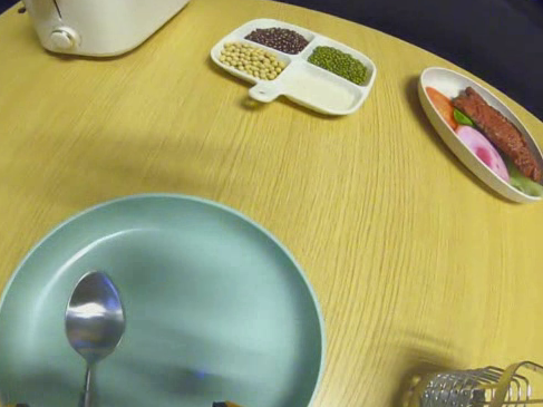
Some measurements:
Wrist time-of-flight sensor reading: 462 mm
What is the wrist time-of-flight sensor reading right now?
The wrist time-of-flight sensor reads 462 mm.

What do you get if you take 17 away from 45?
28

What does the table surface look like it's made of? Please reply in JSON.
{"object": "table surface", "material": "wood or wood-look laminate"}

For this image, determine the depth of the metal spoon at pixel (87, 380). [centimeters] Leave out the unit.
16.6

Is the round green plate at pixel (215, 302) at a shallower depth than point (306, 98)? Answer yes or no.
yes

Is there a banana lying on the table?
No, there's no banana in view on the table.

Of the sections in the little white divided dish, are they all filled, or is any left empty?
One section is empty

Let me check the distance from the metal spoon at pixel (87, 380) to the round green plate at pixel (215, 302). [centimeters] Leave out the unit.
9.5

